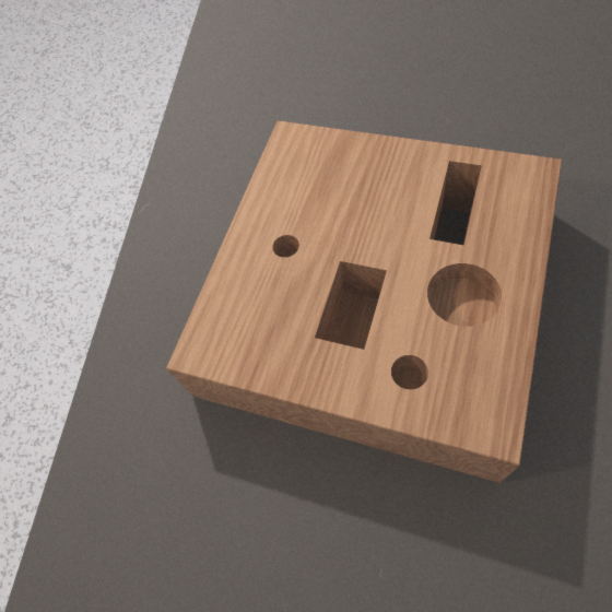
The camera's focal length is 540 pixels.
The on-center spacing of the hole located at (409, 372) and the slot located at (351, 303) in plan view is 4.7 cm.
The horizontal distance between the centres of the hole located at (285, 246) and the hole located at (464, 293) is 9.8 cm.
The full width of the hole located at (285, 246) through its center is 1.5 cm.
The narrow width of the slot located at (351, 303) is 2.6 cm.
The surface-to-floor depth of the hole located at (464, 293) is 1.5 cm.
